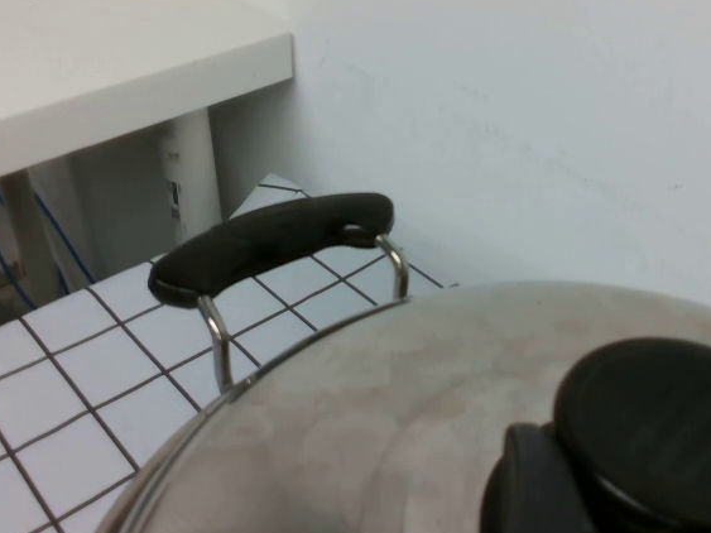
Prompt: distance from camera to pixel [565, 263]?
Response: about 42.4cm

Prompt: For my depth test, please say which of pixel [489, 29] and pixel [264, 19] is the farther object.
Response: pixel [264, 19]

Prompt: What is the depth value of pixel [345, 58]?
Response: about 49.9cm

